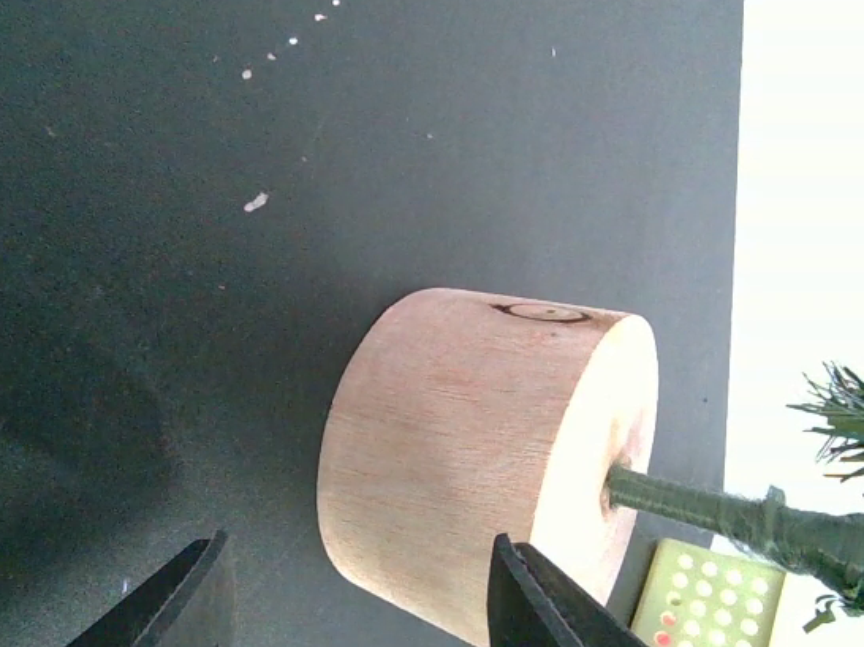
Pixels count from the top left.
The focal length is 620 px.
On screen, must the trunk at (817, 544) move down or up to reach the wooden disc?
Answer:
Up.
Is the trunk positioned to the left of the end effector? Write 1 for yes and 0 for no.
Answer:
0
Left or right: which lateral move takes the gripper away from the wooden disc?
Answer:
Left.
Would a 0.01 m advance along the gripper axis leave the fingertips short of the level of the wooden disc? Write 1 for yes and 0 for no.
Answer:
1
